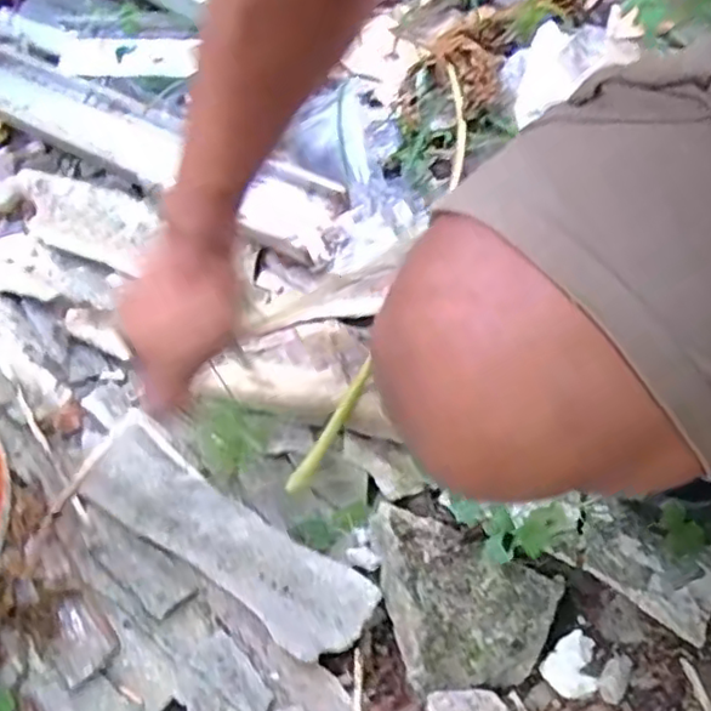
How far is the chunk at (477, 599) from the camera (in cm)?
54.2
